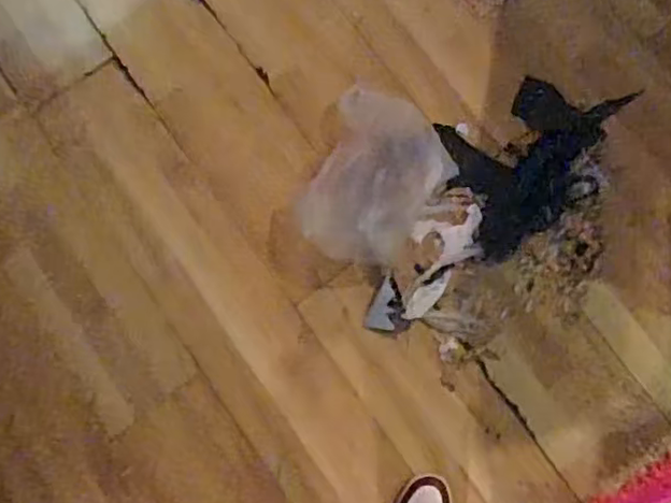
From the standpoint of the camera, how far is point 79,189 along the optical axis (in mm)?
1395

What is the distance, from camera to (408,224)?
1.21 meters

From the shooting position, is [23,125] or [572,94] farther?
[23,125]

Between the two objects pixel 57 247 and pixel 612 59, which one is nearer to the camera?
pixel 612 59

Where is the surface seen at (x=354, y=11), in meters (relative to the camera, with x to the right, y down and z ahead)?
(0.037, -0.469, 1.330)

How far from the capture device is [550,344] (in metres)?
1.20

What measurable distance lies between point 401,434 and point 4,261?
0.83 metres

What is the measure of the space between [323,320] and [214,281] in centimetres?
23.3

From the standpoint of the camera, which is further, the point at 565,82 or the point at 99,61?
the point at 99,61

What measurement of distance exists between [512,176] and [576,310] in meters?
0.27

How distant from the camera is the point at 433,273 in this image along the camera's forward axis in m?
1.22

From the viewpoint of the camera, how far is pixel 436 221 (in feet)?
4.00

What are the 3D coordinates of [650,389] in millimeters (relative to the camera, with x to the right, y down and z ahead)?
(553, 243, 1173)

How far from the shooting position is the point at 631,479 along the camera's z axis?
1.06m

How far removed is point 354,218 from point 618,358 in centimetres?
52.8

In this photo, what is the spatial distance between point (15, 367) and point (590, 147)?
3.769ft

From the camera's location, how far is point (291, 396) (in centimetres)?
129.4

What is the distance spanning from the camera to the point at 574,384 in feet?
3.88

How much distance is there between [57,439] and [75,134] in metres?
0.59

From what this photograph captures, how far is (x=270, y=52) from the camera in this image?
4.417ft

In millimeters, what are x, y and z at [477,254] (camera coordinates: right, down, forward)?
(257, 5, 1221)
